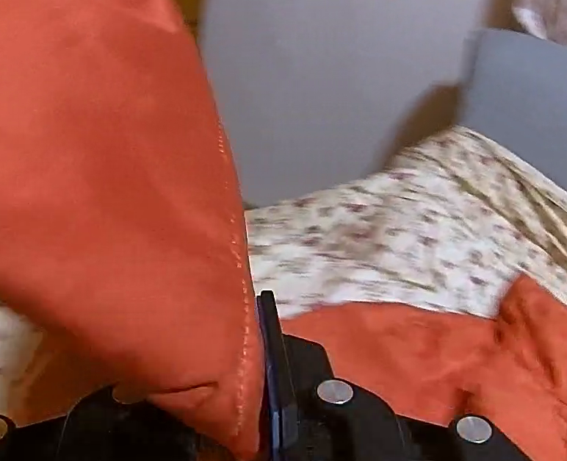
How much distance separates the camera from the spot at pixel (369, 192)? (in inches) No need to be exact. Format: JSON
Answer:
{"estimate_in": 32}
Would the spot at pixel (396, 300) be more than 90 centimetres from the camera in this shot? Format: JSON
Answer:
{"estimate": false}
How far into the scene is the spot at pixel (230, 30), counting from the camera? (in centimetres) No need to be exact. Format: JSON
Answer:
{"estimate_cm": 155}
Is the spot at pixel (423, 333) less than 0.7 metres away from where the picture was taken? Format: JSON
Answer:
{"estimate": true}
